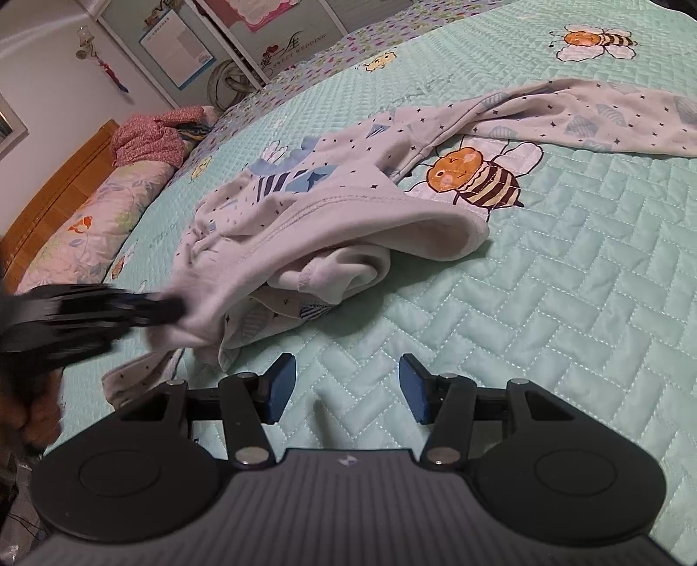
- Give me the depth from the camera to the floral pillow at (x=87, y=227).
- Approximately 82.4 centimetres
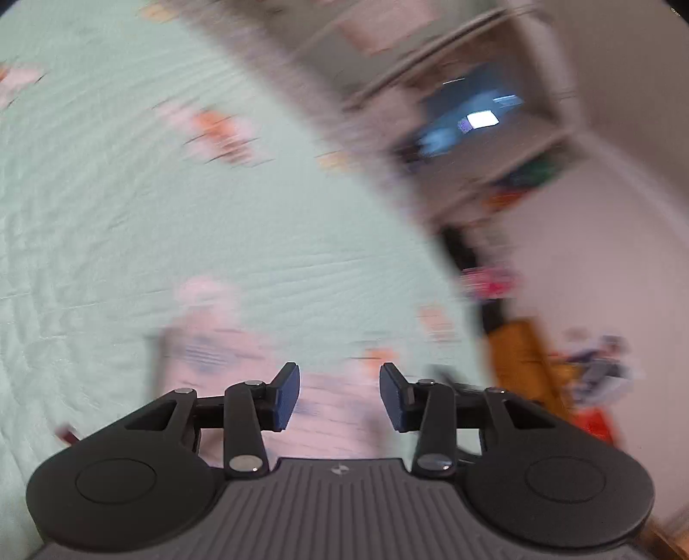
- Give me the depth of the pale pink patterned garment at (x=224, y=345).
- Approximately 22.0 centimetres
